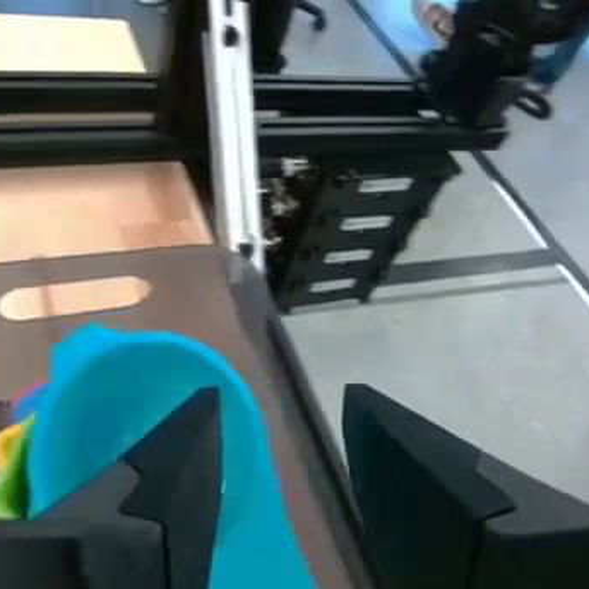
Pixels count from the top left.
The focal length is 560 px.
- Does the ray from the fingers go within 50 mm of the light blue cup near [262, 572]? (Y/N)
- N
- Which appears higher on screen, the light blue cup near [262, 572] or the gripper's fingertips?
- the gripper's fingertips
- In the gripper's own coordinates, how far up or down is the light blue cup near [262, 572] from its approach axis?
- down: 7.4 cm
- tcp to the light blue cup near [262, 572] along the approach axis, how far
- 3.3 cm
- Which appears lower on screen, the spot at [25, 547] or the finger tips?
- the spot at [25, 547]
